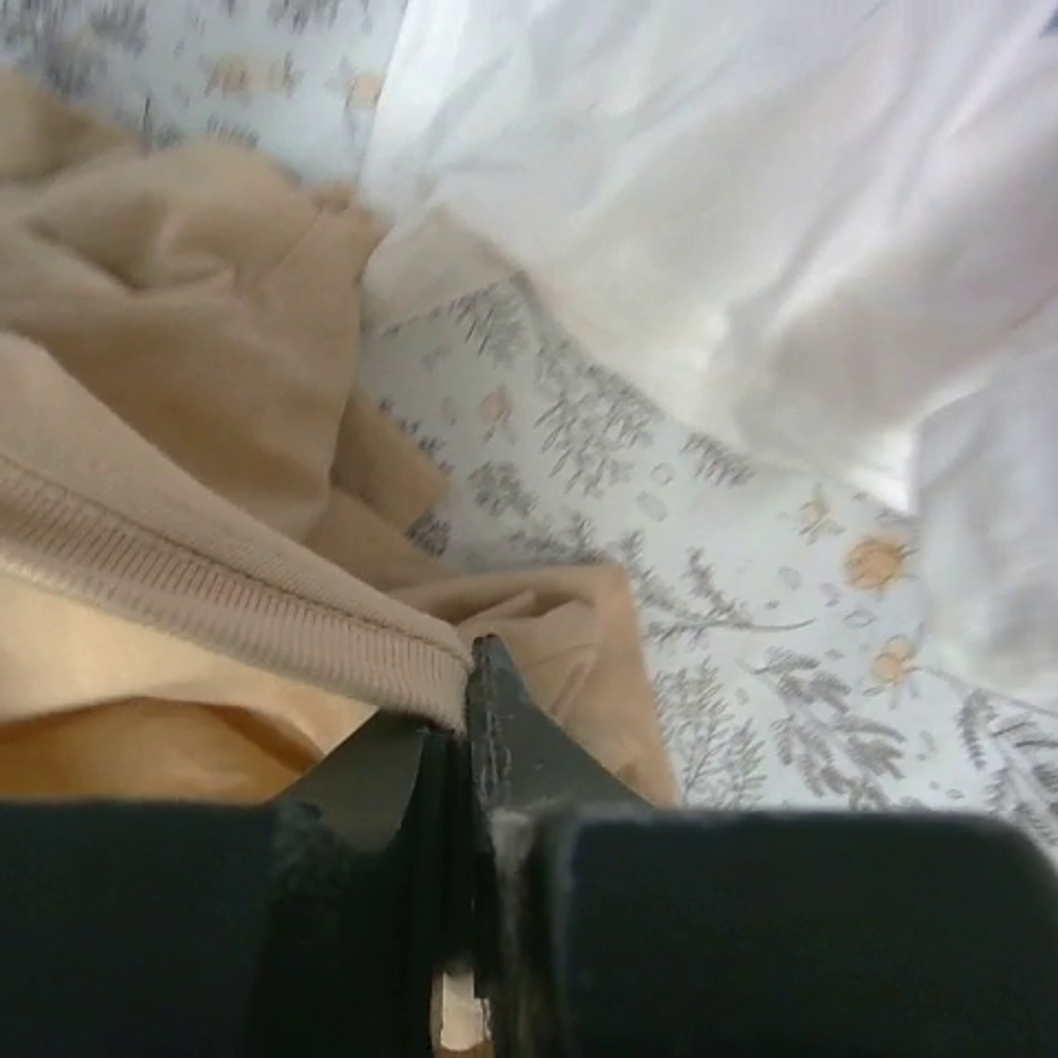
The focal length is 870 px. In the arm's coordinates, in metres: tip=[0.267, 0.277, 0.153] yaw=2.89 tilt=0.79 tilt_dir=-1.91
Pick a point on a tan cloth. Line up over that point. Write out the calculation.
Tan cloth: pixel (124, 574)
Going straight down, the gripper lands at: (433, 560)
Error right in the picture ≈ -0.043 m
Error up in the picture ≈ 0.019 m
Picture right, in the arm's axes = (cos(yaw), sin(yaw)) = (cos(2.89), sin(2.89)) = (-0.969, 0.249)
Picture up, in the arm's axes = (-sin(yaw), cos(yaw)) = (-0.249, -0.969)
Move = error right × picture right + error up × picture up = -0.043 × (-0.969, 0.249) + 0.019 × (-0.249, -0.969) = (0.037, -0.029) m
Target = tip + move = (0.267, 0.277) + (0.037, -0.029) = (0.304, 0.248) m
Length of the move = √(0.037² + (-0.029)²) = 0.047 m
Lined up before moving (within 0.02 m)? 0.047 ≥ 0.02, so no
